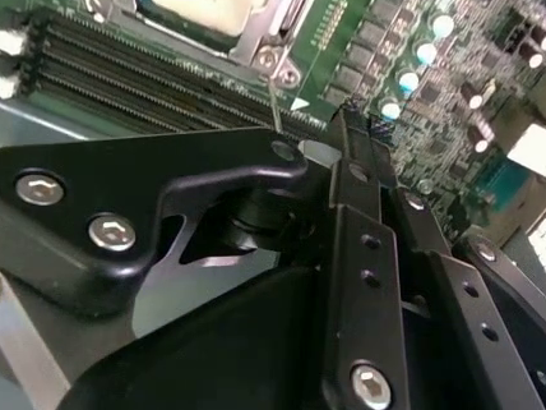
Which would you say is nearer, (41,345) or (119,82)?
(41,345)

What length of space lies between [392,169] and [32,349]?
0.09 m

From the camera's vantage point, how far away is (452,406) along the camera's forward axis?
7.4cm

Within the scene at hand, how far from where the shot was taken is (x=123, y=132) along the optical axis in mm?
236

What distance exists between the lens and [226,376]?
0.07 metres

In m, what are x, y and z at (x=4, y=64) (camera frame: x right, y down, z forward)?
(-0.106, -0.056, 0.205)

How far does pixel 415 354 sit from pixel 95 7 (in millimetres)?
184

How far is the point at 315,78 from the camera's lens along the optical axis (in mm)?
214

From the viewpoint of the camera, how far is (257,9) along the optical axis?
19.4cm

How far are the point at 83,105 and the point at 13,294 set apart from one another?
0.571 feet

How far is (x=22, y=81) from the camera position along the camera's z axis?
0.21m

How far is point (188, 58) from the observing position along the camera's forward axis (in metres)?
0.21

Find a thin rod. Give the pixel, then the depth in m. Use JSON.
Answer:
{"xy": [274, 104], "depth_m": 0.221}

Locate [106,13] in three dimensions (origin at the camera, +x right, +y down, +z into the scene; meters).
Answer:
(-0.067, -0.077, 0.204)

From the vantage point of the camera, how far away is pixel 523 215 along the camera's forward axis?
0.21 metres

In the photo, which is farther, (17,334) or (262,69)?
(262,69)

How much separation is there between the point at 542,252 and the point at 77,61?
20.8cm

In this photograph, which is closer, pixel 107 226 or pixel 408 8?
pixel 107 226
